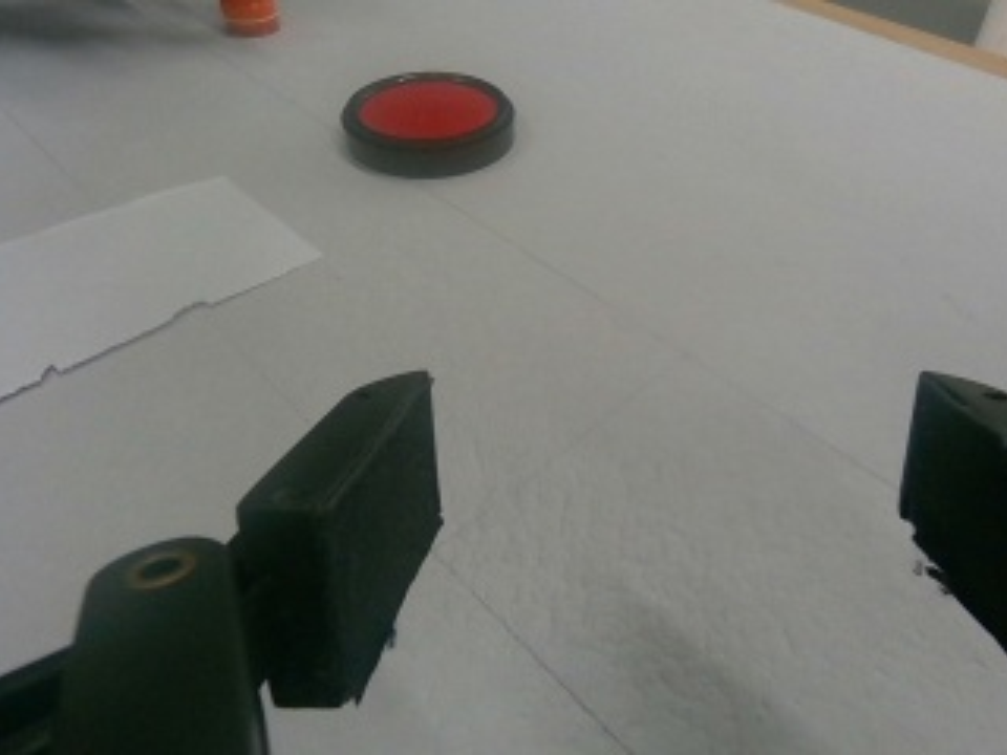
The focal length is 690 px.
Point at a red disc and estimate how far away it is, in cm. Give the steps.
Position in the image: (426, 108)
Edges: (363, 108), (498, 108)
Size in the image = 498 - 363 = 135 px
True size ≈ 5.5 cm
Depth = focal length · true size / size in the image = 690 · 5.5 / 135 = 28.1 cm
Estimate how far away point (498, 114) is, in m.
0.276
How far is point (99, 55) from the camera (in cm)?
32.4
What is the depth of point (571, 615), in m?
0.145
